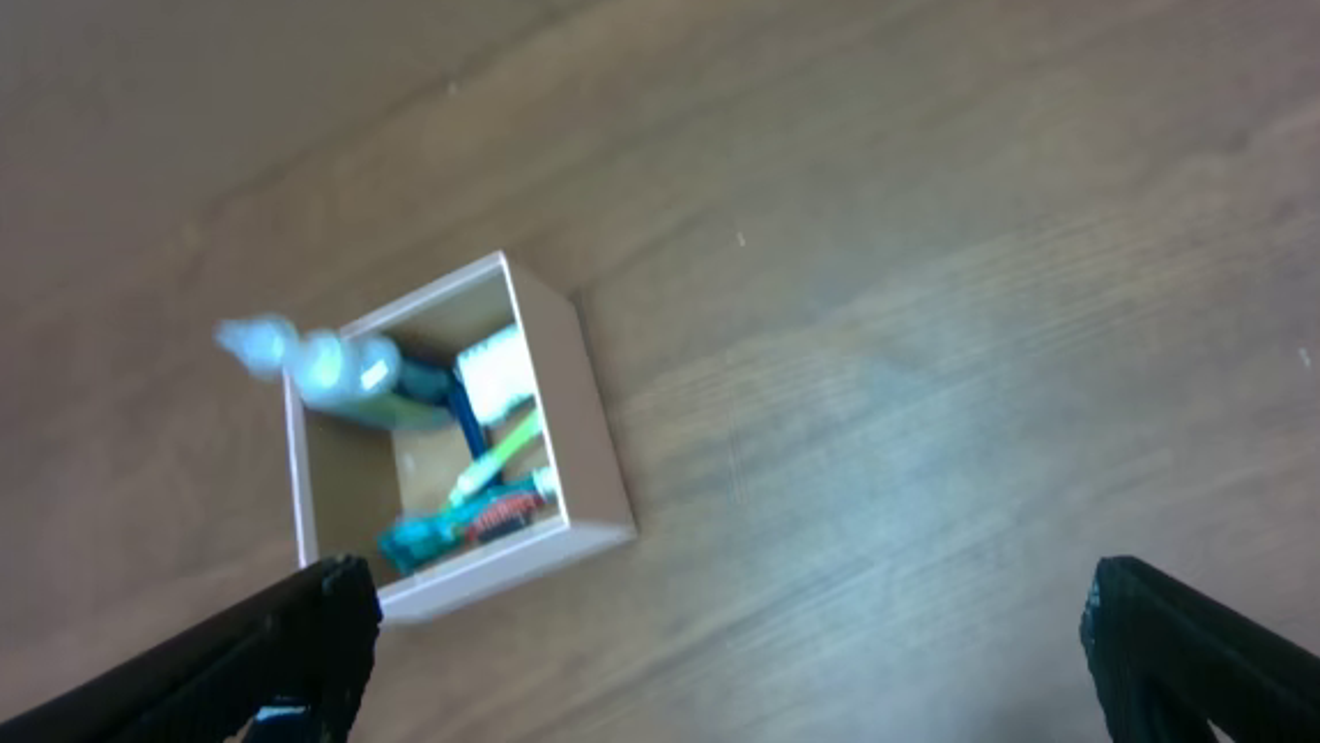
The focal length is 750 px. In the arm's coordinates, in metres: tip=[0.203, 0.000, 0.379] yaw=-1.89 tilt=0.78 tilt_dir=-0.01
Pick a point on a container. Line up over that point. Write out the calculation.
Container: at (594, 456)
Where the gripper would land: (906, 571)
Error right in the picture ≈ -0.197 m
Error up in the picture ≈ 0.071 m
Picture right, in the arm's axes = (cos(yaw), sin(yaw)) = (cos(-1.89), sin(-1.89)) = (-0.314, -0.949)
Picture up, in the arm's axes = (-sin(yaw), cos(yaw)) = (0.949, -0.314)
Move = error right × picture right + error up × picture up = -0.197 × (-0.314, -0.949) + 0.071 × (0.949, -0.314) = (0.129, 0.165) m
Goal = tip + move = (0.203, 0.000) + (0.129, 0.165) = (0.332, 0.165) m
Distance to move = √(0.129² + 0.165²) = 0.209 m
Lined up before the move (within 0.02 m)? 0.209 ≥ 0.02, so no
